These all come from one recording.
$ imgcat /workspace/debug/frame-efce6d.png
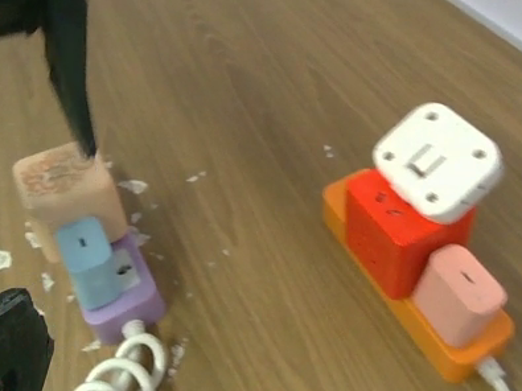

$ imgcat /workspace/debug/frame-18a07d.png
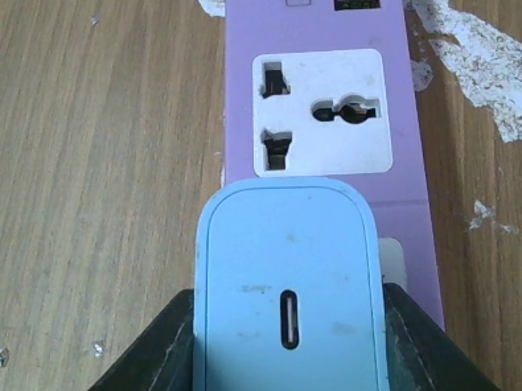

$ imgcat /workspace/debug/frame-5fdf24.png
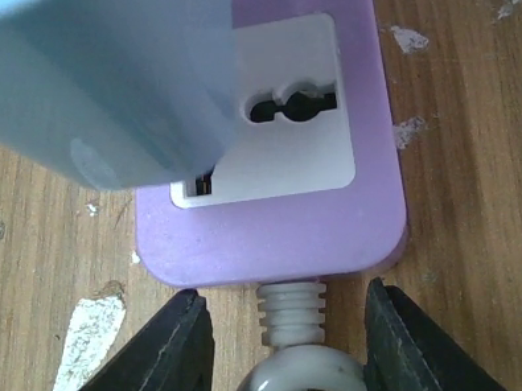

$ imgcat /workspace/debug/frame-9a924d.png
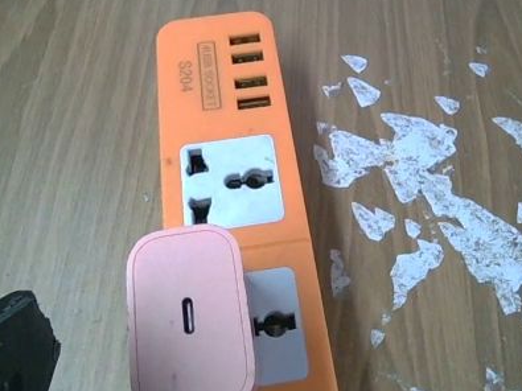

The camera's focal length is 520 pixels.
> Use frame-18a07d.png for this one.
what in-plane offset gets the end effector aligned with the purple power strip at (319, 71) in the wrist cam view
Right 0.8 centimeters; up 2.8 centimeters
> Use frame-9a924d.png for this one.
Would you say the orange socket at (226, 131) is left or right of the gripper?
Left
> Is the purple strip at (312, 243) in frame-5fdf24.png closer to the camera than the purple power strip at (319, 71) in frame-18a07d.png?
Yes
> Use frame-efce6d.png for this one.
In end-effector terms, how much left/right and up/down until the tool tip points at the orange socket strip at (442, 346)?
Right 9.2 centimeters; down 17.6 centimeters
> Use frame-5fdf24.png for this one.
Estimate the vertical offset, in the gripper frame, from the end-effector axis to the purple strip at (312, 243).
Up 1.9 centimeters
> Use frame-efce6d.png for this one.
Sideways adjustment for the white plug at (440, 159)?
Right 8.8 centimeters
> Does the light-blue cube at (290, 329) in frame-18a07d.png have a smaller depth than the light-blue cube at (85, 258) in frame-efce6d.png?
Yes
